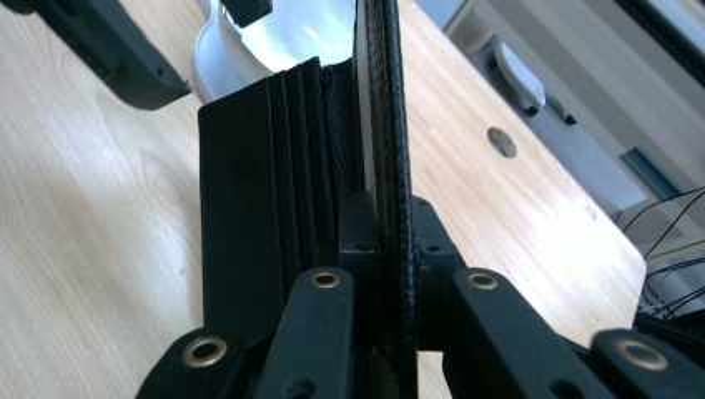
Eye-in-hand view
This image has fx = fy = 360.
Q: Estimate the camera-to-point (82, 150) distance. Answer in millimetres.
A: About 232 millimetres
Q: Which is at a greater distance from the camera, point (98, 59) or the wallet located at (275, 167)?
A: The wallet located at (275, 167)
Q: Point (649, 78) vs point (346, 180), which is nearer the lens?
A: Point (346, 180)
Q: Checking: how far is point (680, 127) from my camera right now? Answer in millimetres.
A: About 1089 millimetres
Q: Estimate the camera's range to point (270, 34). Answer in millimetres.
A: About 329 millimetres
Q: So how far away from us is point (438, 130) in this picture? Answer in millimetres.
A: About 416 millimetres
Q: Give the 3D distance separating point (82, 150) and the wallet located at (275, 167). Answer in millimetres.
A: About 150 millimetres
